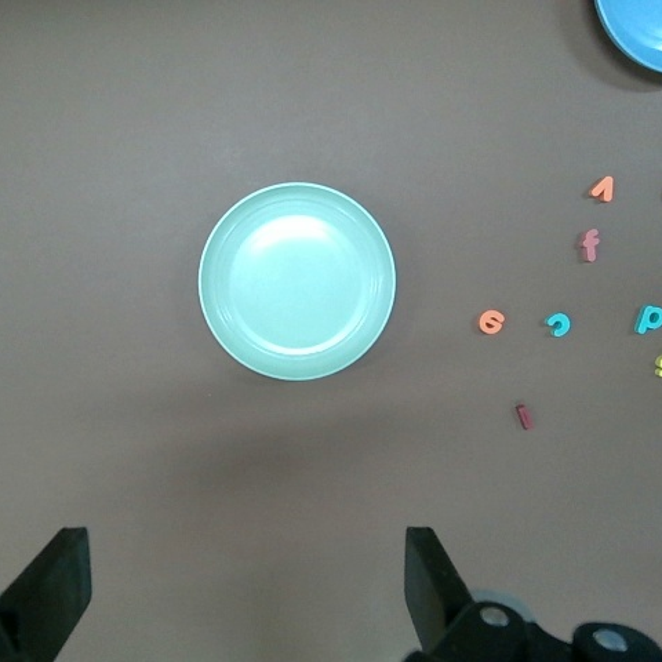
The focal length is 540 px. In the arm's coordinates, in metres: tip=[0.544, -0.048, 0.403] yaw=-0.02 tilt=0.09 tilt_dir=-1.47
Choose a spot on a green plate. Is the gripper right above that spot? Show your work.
Green plate: at (298, 268)
Going straight down, the gripper lands at: (268, 329)
Offset right in the image ~ 0.032 m
Offset up in the image ~ 0.063 m
Image right, in the arm's axes = (cos(yaw), sin(yaw)) = (cos(-0.02), sin(-0.02)) = (1.000, -0.020)
Image up, in the arm's axes = (-sin(yaw), cos(yaw)) = (0.020, 1.000)
Move = offset right * image right + offset up * image up = 0.032 * (1.000, -0.020) + 0.063 * (0.020, 1.000) = (0.033, 0.062) m
Target = tip + move = (0.544, -0.048) + (0.033, 0.062) = (0.577, 0.014) m
Length of the move = sqrt(0.033**2 + 0.062**2) = 0.070 m
Lined up (within 0.02 m)? 0.070 >= 0.02, so no
